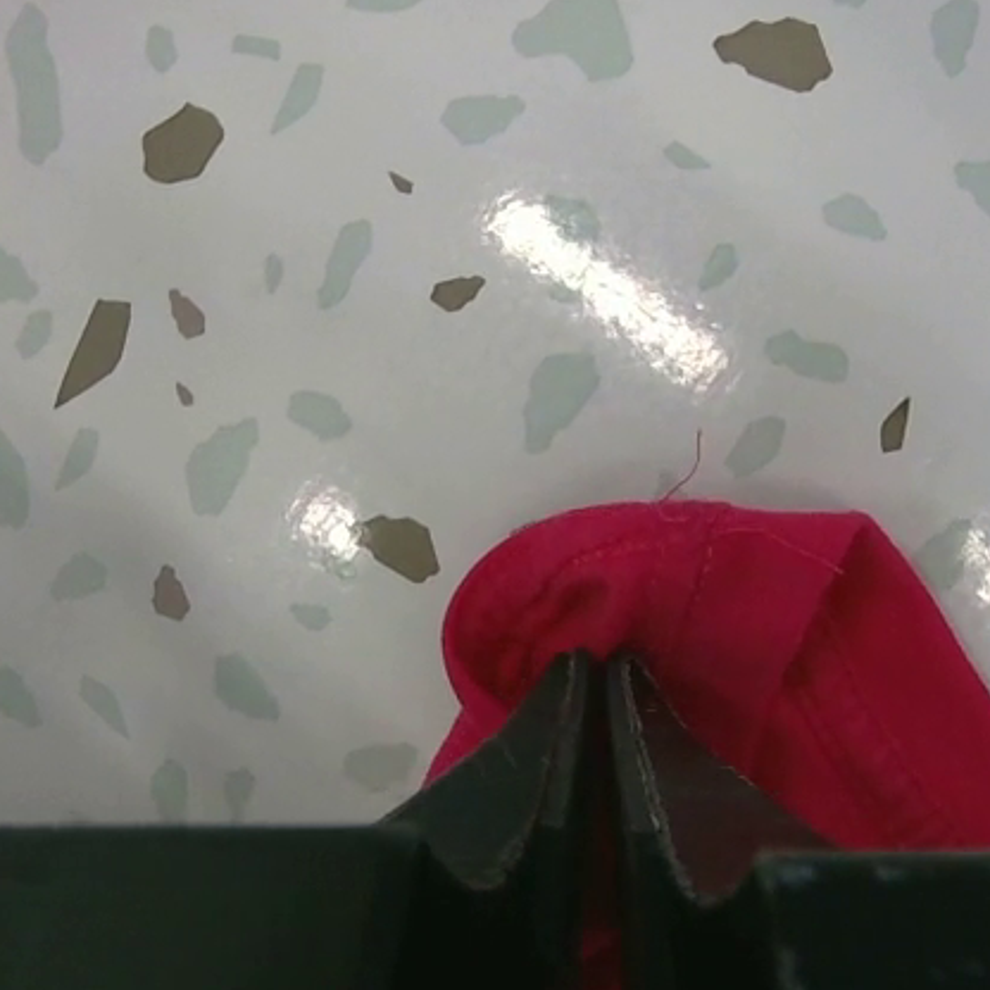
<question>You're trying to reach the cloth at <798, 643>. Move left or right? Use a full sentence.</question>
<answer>To line up with the cloth at <798, 643>, the gripper must shift right.</answer>
